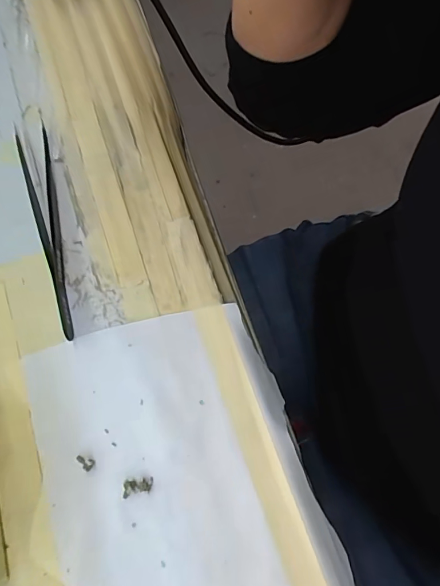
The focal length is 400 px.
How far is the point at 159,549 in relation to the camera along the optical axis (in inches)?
6.81

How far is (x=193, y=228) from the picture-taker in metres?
0.22

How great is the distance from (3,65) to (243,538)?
0.956 ft

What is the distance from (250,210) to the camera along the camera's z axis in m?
1.10

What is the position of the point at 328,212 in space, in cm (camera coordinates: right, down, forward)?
(29.1, -21.7, 108.5)

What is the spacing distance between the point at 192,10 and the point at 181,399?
4.436ft

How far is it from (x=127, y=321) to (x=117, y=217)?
57mm

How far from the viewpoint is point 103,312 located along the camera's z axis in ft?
0.67

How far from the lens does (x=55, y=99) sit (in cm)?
23.6

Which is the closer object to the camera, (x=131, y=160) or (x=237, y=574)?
(x=237, y=574)

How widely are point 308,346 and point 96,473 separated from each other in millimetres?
230

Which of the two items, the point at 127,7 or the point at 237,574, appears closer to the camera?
the point at 237,574

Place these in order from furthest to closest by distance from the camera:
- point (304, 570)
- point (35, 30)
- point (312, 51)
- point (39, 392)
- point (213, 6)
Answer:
point (213, 6) → point (35, 30) → point (312, 51) → point (39, 392) → point (304, 570)

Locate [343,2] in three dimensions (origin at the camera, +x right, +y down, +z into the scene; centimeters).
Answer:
(6.3, -15.0, 20.7)

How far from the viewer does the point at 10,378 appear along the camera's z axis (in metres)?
0.19

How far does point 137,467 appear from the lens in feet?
0.60

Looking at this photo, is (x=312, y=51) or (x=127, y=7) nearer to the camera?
(x=312, y=51)

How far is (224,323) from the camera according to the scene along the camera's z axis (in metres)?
0.20

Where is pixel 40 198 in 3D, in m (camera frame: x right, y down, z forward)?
(-0.098, -0.052, 0.222)

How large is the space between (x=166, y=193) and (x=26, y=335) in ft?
0.33

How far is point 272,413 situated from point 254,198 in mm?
963

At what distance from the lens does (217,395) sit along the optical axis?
0.620 ft

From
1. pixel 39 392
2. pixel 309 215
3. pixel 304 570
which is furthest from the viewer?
pixel 309 215
